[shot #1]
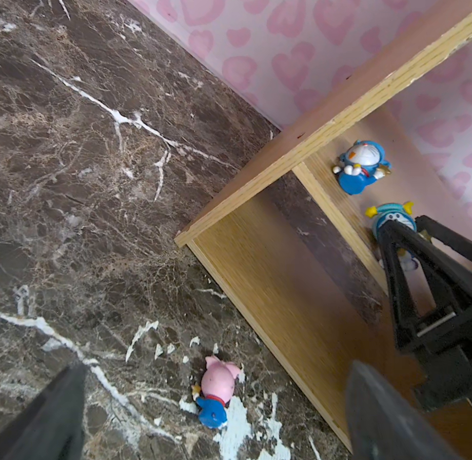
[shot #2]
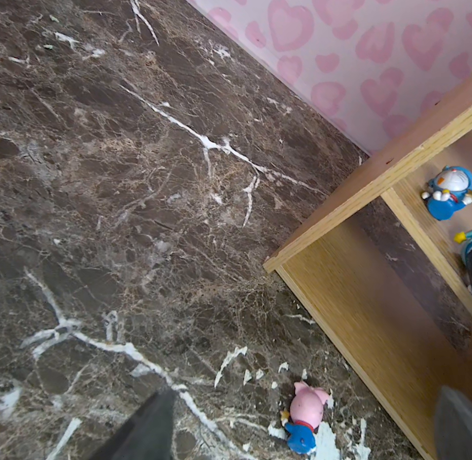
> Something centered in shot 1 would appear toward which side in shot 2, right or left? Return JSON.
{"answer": "right"}
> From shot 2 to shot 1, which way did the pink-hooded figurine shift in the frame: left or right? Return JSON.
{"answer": "left"}
